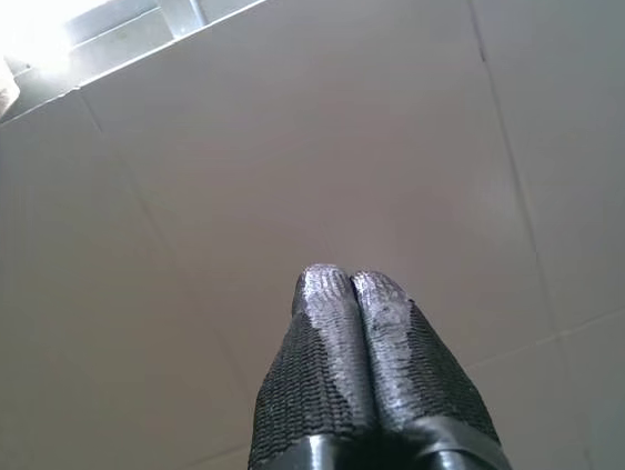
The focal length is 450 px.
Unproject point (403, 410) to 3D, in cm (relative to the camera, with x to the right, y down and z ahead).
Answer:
(1.2, 2.2, 5.7)

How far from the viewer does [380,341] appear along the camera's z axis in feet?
0.217

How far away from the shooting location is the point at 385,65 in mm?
202

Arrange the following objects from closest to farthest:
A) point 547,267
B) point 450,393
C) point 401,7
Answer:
point 450,393, point 401,7, point 547,267

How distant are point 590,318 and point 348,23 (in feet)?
0.677

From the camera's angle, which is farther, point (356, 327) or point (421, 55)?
point (421, 55)

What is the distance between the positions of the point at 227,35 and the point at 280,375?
0.174 metres

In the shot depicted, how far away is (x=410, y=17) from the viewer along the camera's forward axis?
7.70 inches

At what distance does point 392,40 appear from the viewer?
19.9 centimetres

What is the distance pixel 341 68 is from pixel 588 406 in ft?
0.816

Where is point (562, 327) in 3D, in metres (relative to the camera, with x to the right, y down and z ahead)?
(0.143, 0.053, 0.252)

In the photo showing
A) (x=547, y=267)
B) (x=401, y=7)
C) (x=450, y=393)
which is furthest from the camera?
(x=547, y=267)

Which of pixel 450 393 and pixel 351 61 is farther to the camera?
pixel 351 61

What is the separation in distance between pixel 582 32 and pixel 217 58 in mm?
164

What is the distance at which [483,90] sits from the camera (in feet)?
0.679

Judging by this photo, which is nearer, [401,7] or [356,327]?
[356,327]

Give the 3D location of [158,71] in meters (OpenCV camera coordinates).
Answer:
(-0.068, -0.072, 0.201)

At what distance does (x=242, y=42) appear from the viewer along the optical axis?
7.80 inches

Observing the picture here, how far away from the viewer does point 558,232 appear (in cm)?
23.3

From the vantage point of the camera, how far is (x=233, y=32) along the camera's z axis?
0.646 ft

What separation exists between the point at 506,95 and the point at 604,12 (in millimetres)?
52

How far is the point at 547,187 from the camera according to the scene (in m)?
0.224

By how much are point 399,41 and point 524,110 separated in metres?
0.068
